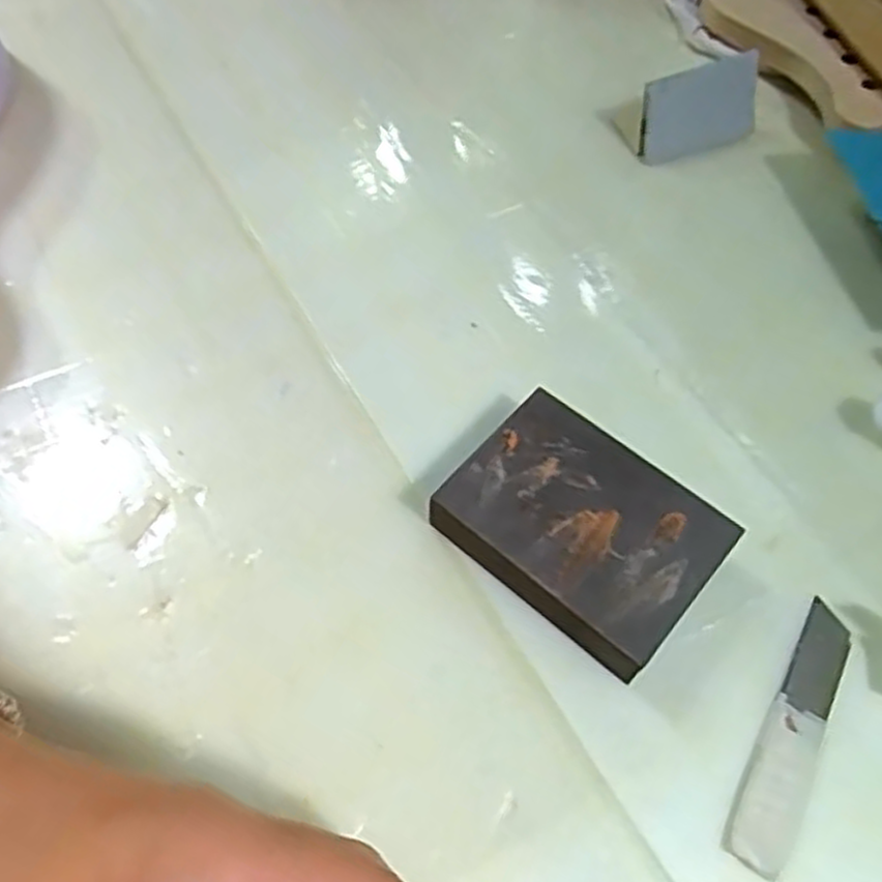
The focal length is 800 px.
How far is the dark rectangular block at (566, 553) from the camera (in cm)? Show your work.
Endpoints: (476, 449), (688, 609)
Physical size ~ 10.3 cm
Size in the image = sqrt((688 - 476)**2 + (609 - 449)**2) = 266 px
Distance = focal length * physical size / size in the image = 800 * 10.3 / 266 = 31.0 cm
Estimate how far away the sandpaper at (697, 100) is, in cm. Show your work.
Endpoints: (640, 158), (755, 51)
Physical size ~ 8.4 cm
Size in the image = sqrt((755 - 640)**2 + (158 - 51)**2) = 157 px
Distance = focal length * physical size / size in the image = 800 * 8.4 / 157 = 42.8 cm
